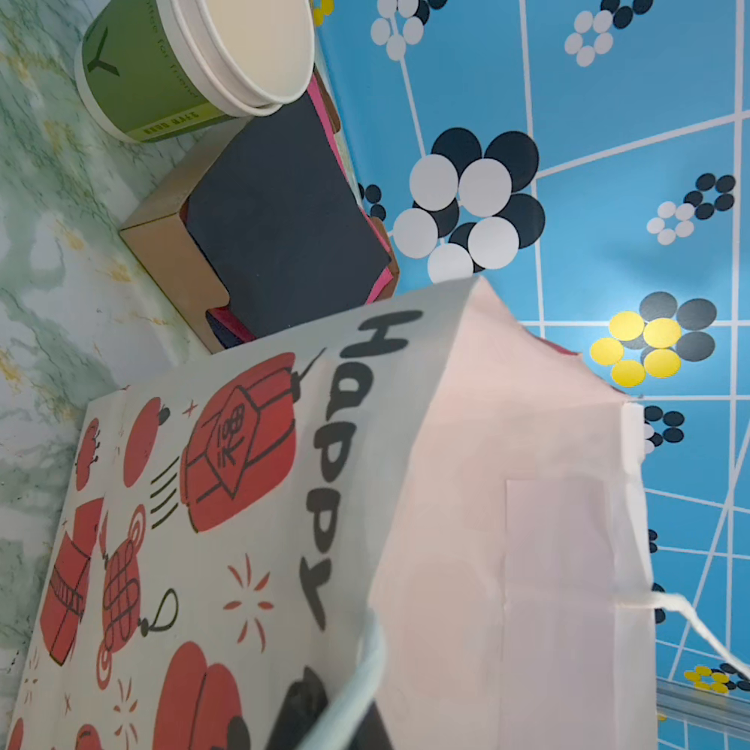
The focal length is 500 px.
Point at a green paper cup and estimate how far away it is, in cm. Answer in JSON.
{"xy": [182, 64], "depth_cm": 25.2}
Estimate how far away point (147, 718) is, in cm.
15.0
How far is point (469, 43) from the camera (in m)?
0.47
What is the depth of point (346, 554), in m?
0.10
